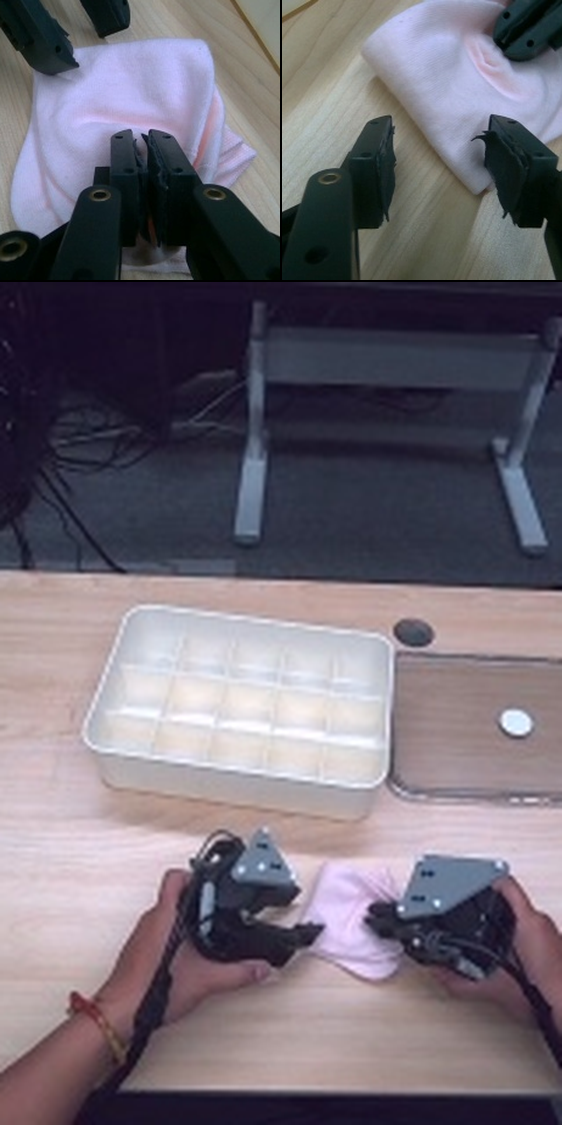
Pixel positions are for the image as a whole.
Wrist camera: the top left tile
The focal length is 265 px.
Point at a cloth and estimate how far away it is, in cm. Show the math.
Location: (122, 92)
Edges: (21, 152), (221, 99)
Size in the image = √((221 − 21)² + (152 − 99)²) = 207 px
Physical size ≈ 8.2 cm
Depth = focal length × physical size / size in the image = 265 × 8.2 / 207 = 10.5 cm
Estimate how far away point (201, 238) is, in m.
0.064
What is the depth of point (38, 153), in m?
0.097
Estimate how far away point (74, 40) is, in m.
0.148
